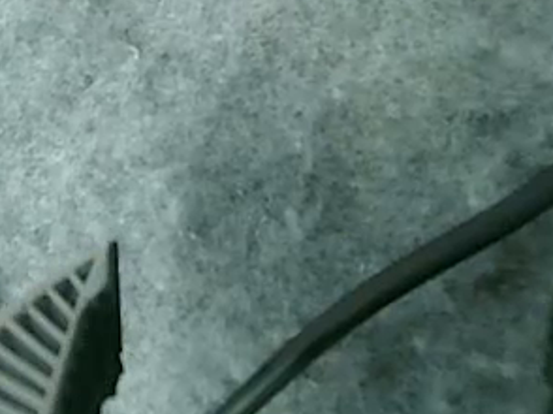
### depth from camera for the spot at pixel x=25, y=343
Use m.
0.101 m

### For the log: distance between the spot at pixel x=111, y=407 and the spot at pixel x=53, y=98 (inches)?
2.2 in

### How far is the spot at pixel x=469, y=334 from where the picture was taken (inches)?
5.4 in

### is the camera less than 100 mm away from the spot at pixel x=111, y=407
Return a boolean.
false

